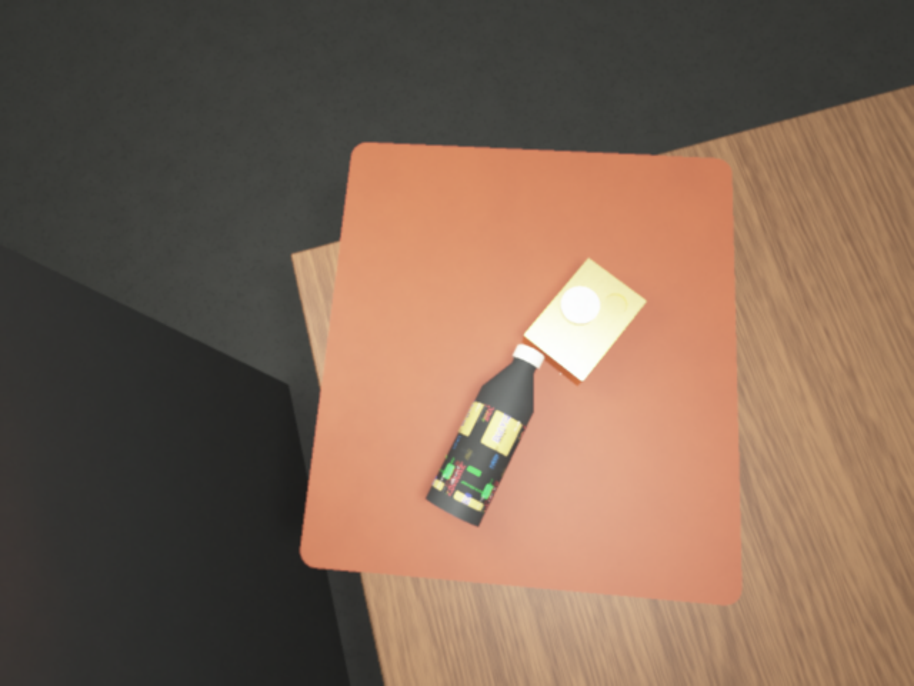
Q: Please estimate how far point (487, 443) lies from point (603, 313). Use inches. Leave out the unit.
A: 7.2
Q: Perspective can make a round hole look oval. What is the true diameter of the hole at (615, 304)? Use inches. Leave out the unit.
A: 0.9
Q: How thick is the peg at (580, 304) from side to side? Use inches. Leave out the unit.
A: 1.5
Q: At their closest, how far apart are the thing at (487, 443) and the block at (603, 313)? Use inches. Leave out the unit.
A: 0.2
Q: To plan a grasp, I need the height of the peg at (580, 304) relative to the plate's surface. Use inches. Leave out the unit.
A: 0.6
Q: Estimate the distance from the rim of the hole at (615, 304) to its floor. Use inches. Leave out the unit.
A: 0.2
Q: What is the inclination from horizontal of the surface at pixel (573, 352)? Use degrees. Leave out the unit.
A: 0
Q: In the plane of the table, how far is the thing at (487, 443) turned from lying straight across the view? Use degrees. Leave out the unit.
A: 63
